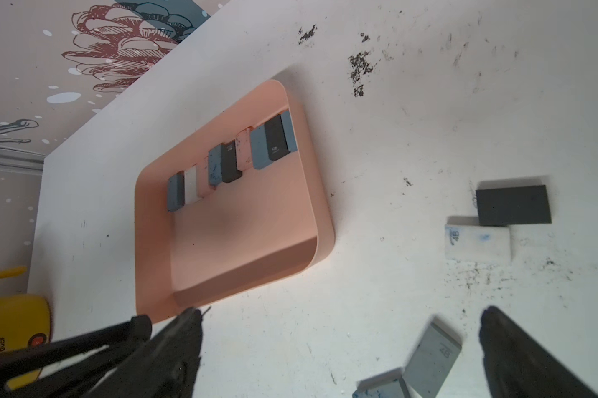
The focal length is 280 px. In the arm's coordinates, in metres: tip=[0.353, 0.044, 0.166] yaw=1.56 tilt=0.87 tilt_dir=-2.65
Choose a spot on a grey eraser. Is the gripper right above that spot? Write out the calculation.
Grey eraser: at (432, 361)
Where the gripper would land: (439, 279)
Error right in the picture ~ -0.008 m
Error up in the picture ~ -0.053 m
Picture right, in the arm's axes = (cos(yaw), sin(yaw)) = (cos(1.56), sin(1.56)) = (0.011, 1.000)
Picture up, in the arm's axes = (-sin(yaw), cos(yaw)) = (-1.000, 0.011)
Move = error right * picture right + error up * picture up = -0.008 * (0.011, 1.000) + (-0.053) * (-1.000, 0.011) = (0.053, -0.009) m
New position = tip + move = (0.353, 0.044) + (0.053, -0.009) = (0.406, 0.035) m
Distance to move = sqrt(0.053**2 + (-0.009)**2) = 0.054 m
Lined up (within 0.02 m)? 0.054 >= 0.02, so no
